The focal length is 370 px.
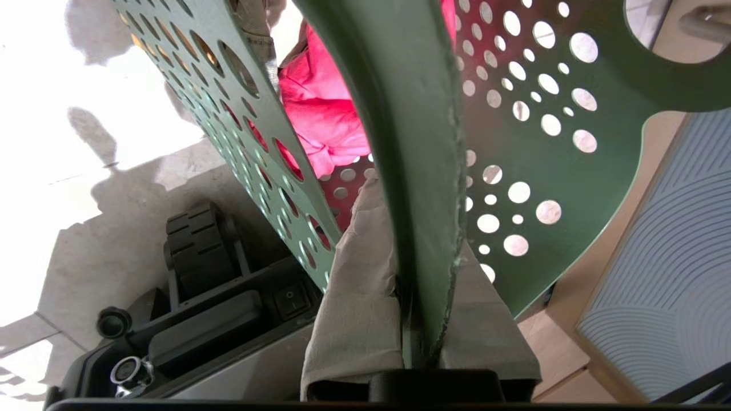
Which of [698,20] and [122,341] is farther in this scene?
[698,20]

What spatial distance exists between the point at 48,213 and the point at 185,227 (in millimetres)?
157

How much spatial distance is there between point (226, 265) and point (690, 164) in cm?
76.7

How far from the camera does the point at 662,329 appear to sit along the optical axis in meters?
0.75

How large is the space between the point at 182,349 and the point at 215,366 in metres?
0.03

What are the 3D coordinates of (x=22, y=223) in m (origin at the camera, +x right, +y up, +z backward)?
(-0.379, -0.016, -0.412)

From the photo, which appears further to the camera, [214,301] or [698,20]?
[698,20]

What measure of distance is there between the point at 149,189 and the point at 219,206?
0.283 ft

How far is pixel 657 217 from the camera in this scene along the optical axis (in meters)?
0.70

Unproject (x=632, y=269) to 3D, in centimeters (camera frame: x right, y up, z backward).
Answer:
(55.9, -12.6, -77.0)

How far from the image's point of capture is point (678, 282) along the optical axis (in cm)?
69.8

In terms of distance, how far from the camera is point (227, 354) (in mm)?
301

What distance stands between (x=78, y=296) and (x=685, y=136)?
3.249ft

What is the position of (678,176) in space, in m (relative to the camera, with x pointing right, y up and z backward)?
(0.564, 0.059, -0.662)

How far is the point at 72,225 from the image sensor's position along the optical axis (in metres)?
0.44

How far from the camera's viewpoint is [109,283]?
50.7 centimetres

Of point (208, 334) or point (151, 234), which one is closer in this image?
point (208, 334)

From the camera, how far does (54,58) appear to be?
13.80 inches

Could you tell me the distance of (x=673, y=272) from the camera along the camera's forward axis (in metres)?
0.70

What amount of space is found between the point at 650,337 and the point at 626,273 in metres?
0.14

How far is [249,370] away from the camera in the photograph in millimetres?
308
